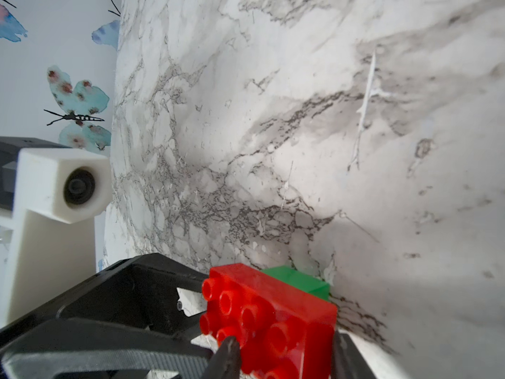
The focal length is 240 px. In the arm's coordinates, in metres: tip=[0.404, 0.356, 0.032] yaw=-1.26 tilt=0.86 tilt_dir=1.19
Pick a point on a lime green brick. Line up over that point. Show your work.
Lime green brick: pixel (292, 275)
Going straight down, the gripper lands at: (282, 351)
Error right in the picture ≈ -0.015 m (as if seen from straight overhead; perspective puts the point's pixel right of the landing spot)
Error up in the picture ≈ 0.023 m
Picture right, in the arm's axes = (cos(yaw), sin(yaw)) = (cos(-1.26), sin(-1.26)) = (0.306, -0.952)
Picture up, in the arm's axes = (-sin(yaw), cos(yaw)) = (0.952, 0.306)
Move = error right × picture right + error up × picture up = -0.015 × (0.306, -0.952) + 0.023 × (0.952, 0.306) = (0.017, 0.021) m
New position = tip + move = (0.404, 0.356) + (0.017, 0.021) = (0.421, 0.377) m
Distance to move = √(0.017² + 0.021²) = 0.027 m
Lined up before the move (within 0.02 m)? 0.027 ≥ 0.02, so no
